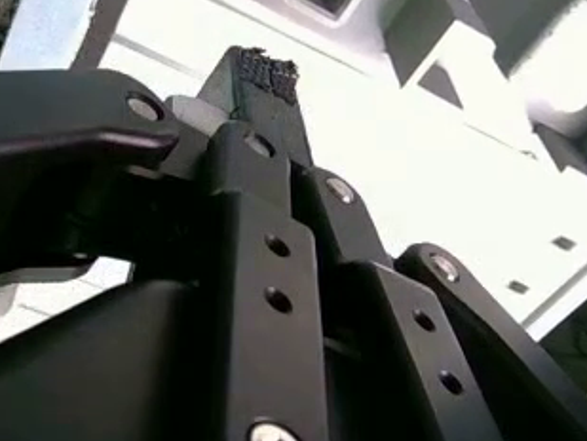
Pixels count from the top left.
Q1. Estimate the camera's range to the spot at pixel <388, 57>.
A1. Around 38.0cm.

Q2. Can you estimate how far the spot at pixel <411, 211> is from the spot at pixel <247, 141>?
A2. ~32.2cm

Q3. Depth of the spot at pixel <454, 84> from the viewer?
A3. 38.8cm.

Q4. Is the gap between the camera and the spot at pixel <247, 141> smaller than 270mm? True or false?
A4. True.

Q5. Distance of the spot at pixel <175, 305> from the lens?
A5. I'd say 9.2cm.

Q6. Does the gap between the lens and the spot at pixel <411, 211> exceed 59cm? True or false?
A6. False.

